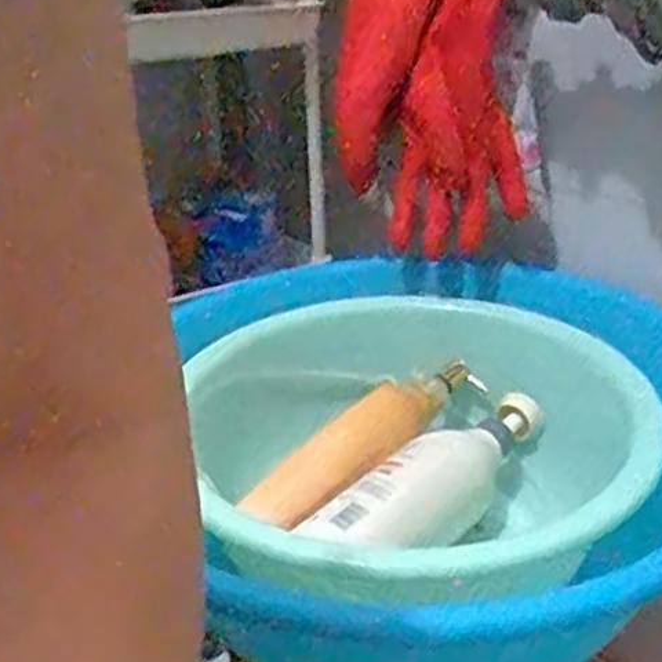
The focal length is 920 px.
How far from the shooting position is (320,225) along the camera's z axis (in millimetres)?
893

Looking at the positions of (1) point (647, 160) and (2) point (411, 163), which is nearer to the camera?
(1) point (647, 160)

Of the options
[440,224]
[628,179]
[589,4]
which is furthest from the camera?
[440,224]

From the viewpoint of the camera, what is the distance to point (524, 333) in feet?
2.545

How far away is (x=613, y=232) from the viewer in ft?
2.613

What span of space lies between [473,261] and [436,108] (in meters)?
0.140

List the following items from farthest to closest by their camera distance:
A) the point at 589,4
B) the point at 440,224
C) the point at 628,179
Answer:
the point at 440,224 > the point at 628,179 > the point at 589,4

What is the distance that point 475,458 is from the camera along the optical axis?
2.451 ft

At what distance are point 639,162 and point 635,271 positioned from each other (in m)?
0.102

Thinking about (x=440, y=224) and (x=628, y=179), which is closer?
(x=628, y=179)

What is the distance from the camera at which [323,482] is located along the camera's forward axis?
80.7 centimetres

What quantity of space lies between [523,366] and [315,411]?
186 mm

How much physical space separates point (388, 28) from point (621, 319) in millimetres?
316

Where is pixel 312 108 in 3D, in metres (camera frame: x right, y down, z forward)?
(-0.017, -0.204, 0.863)

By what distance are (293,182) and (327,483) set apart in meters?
0.293

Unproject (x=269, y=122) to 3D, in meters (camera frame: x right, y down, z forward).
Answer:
(-0.058, -0.198, 0.890)

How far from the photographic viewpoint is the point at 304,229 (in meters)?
0.902

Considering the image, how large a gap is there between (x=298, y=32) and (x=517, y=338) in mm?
333

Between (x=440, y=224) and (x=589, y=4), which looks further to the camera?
(x=440, y=224)

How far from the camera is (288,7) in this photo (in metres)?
0.829

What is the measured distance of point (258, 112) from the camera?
89.5 centimetres

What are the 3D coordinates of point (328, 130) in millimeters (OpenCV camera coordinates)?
(-2, -185, 866)

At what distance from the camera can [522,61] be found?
757 millimetres
